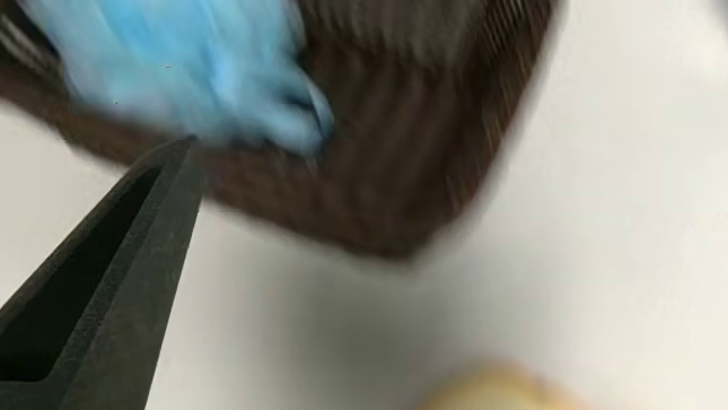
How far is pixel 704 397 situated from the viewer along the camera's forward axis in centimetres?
37.3

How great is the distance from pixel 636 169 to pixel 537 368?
0.145 meters

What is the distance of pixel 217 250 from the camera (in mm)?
440

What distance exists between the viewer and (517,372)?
0.388 metres

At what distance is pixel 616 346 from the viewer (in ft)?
1.282

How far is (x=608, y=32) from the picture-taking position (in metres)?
0.504

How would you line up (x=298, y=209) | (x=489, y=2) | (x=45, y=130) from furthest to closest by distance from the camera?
1. (x=45, y=130)
2. (x=489, y=2)
3. (x=298, y=209)

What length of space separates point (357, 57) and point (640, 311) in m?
0.246

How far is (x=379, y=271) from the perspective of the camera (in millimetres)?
424

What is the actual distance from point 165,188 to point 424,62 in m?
0.387

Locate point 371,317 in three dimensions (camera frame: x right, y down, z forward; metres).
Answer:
(0.005, 0.063, 0.411)

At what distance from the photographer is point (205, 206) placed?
1.498 ft

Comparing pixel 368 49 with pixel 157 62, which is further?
pixel 368 49

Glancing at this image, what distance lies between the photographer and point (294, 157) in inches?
17.77

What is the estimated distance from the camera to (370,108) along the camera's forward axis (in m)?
0.477

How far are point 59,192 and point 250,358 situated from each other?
0.554 ft

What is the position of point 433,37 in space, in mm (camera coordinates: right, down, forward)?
(45, -106, 465)

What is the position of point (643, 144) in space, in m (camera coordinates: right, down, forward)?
(0.178, -0.039, 0.455)

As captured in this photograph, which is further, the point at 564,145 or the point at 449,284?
the point at 564,145

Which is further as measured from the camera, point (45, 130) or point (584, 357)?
point (45, 130)

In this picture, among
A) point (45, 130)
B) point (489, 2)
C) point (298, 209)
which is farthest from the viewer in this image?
point (45, 130)

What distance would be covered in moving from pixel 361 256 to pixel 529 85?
13.3cm

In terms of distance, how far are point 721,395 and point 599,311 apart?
0.245 feet
